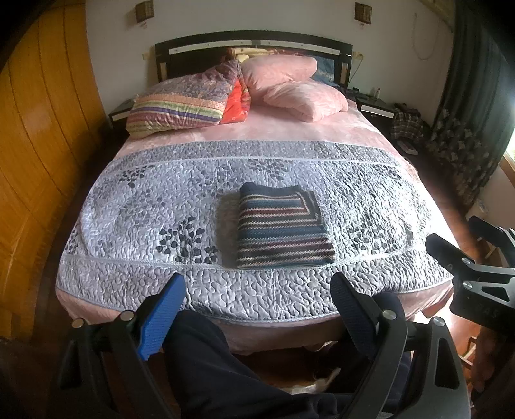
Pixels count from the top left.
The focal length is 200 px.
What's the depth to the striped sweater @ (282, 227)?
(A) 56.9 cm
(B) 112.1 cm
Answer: A
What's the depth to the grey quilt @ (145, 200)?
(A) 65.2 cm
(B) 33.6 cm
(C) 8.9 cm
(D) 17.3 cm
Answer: A
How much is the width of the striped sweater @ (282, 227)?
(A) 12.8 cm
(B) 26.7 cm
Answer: B
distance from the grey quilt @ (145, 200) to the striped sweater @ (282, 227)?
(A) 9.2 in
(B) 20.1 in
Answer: B
